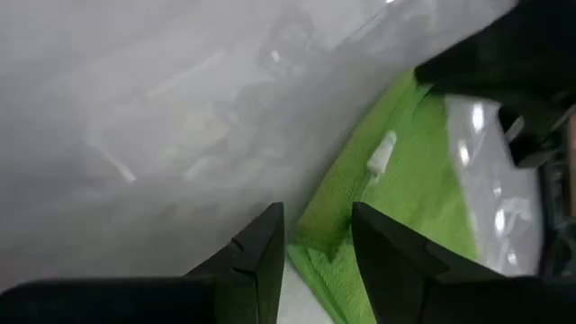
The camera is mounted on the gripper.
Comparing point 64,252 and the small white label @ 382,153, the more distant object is the small white label @ 382,153.
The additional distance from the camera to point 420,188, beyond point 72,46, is 0.11 meters.
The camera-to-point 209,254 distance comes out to 0.09 meters.
